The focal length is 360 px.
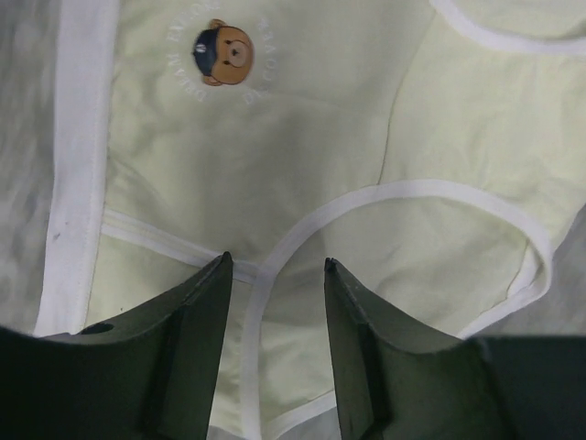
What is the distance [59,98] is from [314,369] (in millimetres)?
155

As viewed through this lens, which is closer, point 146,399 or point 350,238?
point 146,399

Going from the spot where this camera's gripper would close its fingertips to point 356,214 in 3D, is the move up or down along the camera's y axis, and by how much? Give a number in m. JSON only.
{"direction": "up", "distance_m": 0.021}

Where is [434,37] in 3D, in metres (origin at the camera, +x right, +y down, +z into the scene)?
(0.058, -0.075, 0.144)

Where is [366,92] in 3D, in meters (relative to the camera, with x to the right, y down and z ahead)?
(0.031, -0.053, 0.146)

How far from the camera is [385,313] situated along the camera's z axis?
8.8 centimetres

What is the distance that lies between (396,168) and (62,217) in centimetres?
13.9

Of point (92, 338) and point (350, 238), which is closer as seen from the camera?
point (92, 338)

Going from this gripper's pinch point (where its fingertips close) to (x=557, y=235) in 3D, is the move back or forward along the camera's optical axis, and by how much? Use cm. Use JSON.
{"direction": "forward", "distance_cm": 2.6}

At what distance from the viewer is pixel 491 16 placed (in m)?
0.146

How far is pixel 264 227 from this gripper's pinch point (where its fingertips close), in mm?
17

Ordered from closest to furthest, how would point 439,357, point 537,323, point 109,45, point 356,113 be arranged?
point 439,357 → point 109,45 → point 356,113 → point 537,323

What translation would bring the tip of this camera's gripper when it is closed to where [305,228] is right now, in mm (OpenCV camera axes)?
(12, -15, 7)

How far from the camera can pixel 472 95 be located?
0.504 feet

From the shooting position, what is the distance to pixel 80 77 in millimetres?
128

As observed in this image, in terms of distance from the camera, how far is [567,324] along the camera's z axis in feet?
0.645

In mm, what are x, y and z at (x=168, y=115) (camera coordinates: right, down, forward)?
(-47, -41, 136)

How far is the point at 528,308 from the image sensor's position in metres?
0.190

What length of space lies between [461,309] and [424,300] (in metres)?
0.023

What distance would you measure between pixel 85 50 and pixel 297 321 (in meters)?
0.136

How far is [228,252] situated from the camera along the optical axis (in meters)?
0.150

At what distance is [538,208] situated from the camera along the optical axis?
17.0 centimetres

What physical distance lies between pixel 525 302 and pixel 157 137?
7.76 inches

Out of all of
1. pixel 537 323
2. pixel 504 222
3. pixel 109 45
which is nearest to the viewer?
pixel 109 45

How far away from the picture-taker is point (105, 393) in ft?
0.184

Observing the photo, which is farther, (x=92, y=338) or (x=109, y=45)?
(x=109, y=45)
